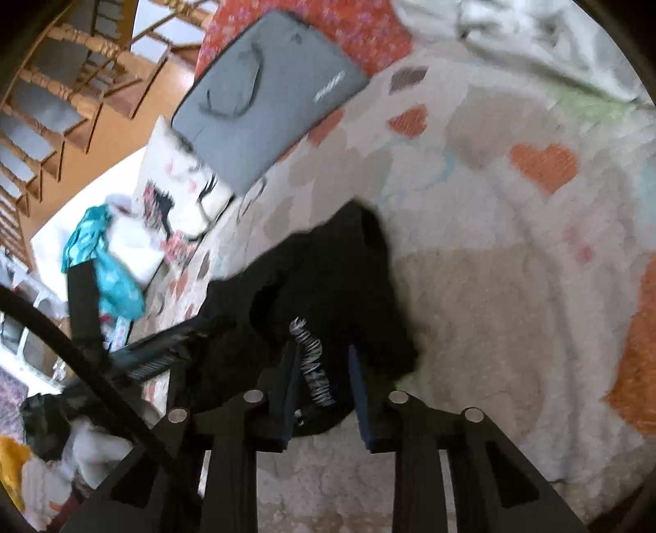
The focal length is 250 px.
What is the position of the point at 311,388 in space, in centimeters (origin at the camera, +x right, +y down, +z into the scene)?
(-0.7, 6.0, 13.3)

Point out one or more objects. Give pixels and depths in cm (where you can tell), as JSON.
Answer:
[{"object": "pants", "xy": [336, 263], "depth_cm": 15.1}, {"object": "teal cloth", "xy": [103, 254]}, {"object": "wooden staircase", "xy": [62, 103]}]

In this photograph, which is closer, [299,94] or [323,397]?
[323,397]

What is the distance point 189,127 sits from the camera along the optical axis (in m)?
0.43

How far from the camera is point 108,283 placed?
657 millimetres

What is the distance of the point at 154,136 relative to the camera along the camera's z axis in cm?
49.8

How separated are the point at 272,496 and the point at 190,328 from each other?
0.15 meters

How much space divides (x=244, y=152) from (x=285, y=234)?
301mm

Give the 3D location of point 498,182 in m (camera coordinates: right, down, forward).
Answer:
(0.121, -0.070, 0.133)

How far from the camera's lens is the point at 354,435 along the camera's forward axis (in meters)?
0.12

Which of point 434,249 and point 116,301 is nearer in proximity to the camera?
point 434,249

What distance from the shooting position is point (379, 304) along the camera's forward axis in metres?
0.13

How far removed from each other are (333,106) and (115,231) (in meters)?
0.86

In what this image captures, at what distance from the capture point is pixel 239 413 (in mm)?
69

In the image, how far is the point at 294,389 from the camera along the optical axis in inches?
3.57

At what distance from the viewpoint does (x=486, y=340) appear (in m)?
0.10

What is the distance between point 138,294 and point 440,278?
0.97 metres

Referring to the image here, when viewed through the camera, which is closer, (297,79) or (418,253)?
(418,253)
